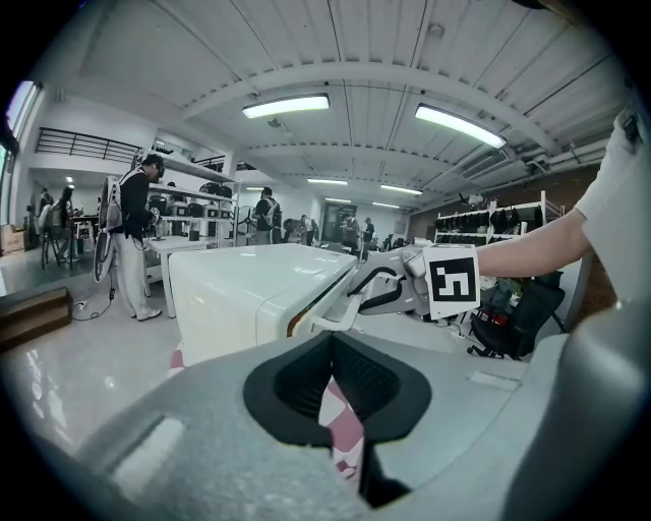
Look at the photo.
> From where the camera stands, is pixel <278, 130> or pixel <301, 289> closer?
pixel <301, 289>
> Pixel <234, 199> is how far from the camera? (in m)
2.81
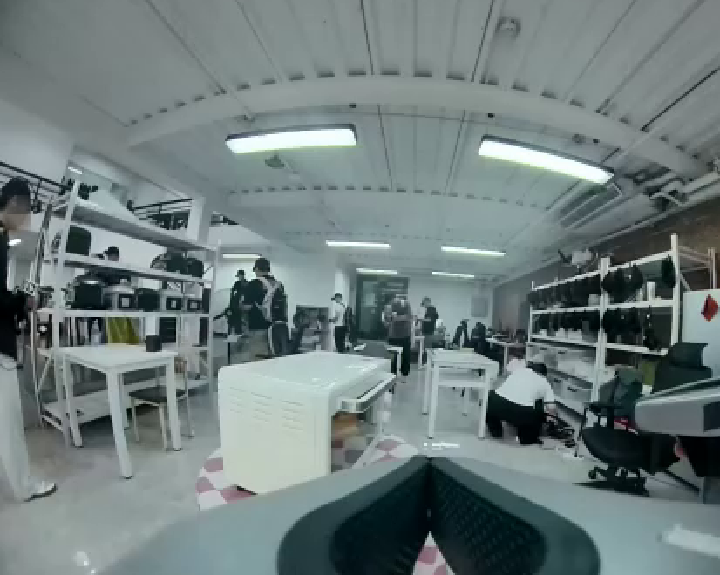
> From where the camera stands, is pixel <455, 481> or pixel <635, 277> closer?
pixel <455, 481>
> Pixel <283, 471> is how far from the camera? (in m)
0.43
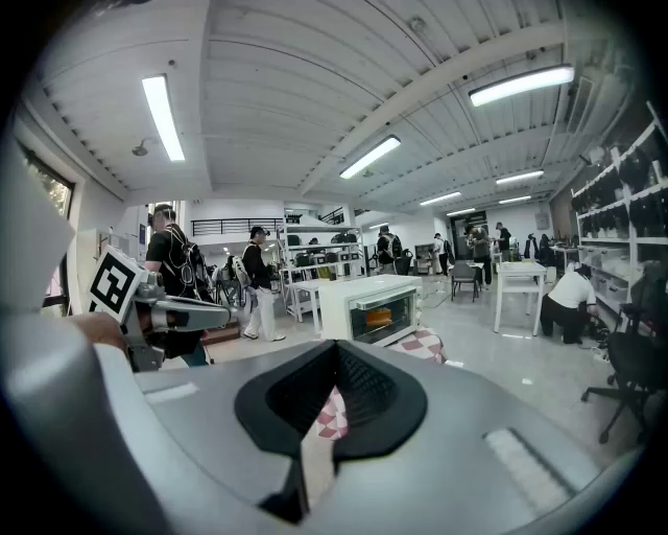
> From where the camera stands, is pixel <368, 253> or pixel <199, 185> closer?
pixel <199, 185>
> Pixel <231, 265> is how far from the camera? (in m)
3.43
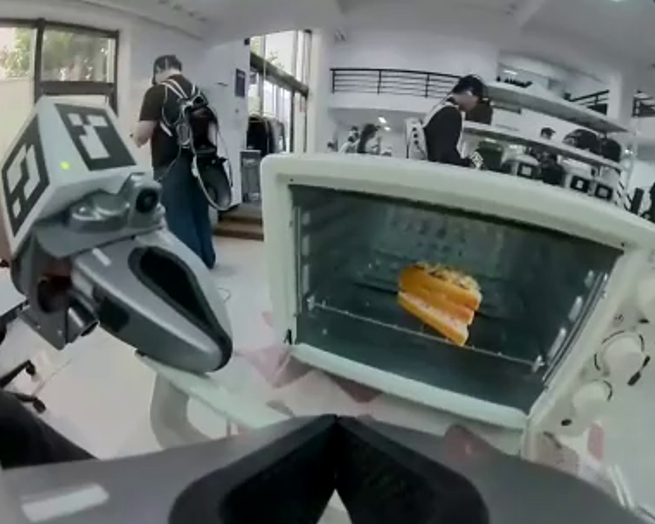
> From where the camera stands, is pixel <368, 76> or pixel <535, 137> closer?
pixel <535, 137>
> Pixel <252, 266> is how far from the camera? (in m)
2.34
